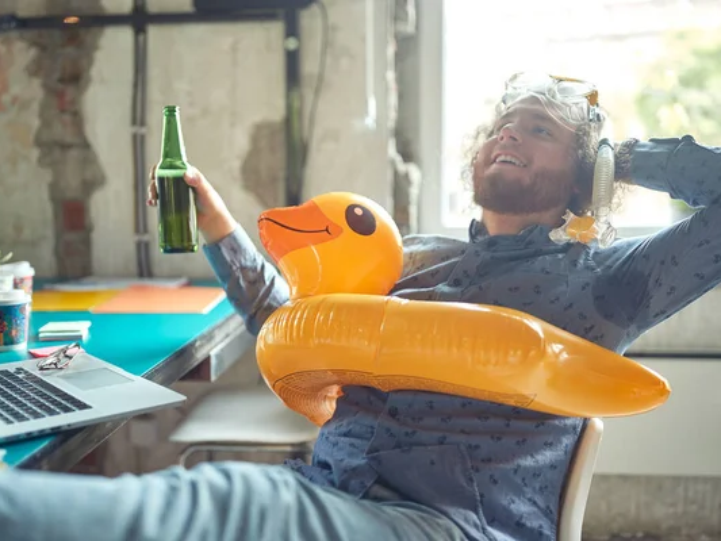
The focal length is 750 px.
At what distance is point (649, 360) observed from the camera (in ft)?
6.94

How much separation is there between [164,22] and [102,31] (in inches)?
8.1

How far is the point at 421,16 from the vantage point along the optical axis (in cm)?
232

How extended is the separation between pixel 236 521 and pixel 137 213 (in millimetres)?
1575

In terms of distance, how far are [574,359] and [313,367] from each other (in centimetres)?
42

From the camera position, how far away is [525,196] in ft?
4.65

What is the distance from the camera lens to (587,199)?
145cm

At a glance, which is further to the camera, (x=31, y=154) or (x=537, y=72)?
(x=31, y=154)

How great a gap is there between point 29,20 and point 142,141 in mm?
502

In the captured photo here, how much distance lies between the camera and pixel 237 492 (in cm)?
102

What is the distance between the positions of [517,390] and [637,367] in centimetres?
19

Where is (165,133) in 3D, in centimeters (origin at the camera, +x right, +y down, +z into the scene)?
(-41, -29, 157)

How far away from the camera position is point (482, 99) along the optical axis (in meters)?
2.39

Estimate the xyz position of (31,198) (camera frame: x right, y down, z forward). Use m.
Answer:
(-1.06, -0.23, 2.41)

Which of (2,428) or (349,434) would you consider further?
(349,434)

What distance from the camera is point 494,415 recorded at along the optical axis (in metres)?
1.23

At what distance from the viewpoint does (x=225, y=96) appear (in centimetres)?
229

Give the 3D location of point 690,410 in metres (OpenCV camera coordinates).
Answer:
(0.91, 0.39, 2.08)

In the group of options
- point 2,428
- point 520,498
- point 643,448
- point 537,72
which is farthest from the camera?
point 643,448

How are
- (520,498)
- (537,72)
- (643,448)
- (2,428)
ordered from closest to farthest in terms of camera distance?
(2,428), (520,498), (537,72), (643,448)

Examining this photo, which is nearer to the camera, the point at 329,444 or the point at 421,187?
the point at 329,444

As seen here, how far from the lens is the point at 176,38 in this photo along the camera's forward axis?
2.29 metres

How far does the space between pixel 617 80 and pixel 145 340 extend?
1.62 meters
